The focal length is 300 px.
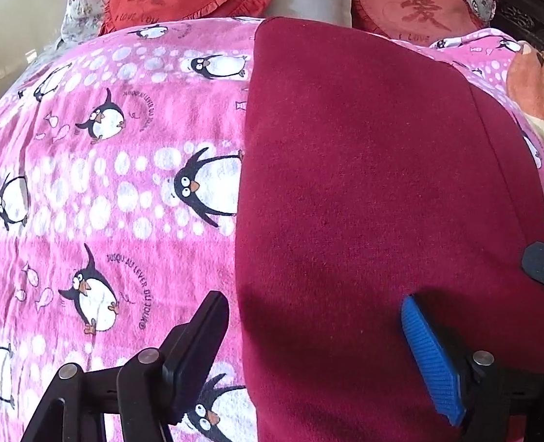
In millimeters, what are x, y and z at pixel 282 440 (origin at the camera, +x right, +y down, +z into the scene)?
(1, 89, 98)

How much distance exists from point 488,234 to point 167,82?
0.254 meters

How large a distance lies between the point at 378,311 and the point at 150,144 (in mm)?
179

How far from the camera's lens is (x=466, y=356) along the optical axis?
0.067 m

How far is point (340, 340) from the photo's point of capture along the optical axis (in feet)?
0.348

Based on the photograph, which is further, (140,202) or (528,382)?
(140,202)

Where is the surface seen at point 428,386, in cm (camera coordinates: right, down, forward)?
(4.9, 5.4, 7.7)

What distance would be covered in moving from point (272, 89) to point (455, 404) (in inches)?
6.19

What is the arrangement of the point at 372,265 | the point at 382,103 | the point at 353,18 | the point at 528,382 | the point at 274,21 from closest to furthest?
the point at 528,382 → the point at 372,265 → the point at 382,103 → the point at 274,21 → the point at 353,18

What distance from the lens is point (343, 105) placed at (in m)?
0.136

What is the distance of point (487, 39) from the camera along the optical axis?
337mm

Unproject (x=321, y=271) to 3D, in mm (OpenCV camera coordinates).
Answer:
(19, 20, 115)

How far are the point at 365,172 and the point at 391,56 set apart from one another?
8.6 centimetres

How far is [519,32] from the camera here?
0.659 metres

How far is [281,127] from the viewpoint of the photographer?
0.141 meters

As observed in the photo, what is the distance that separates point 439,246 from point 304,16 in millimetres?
611

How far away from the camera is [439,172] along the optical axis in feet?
0.409

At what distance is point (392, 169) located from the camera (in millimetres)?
126

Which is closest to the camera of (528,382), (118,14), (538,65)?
(528,382)

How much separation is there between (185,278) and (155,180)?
0.068 m

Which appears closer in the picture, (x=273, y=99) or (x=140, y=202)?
(x=273, y=99)

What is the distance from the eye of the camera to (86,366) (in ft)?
0.479

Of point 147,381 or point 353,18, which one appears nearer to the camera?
point 147,381
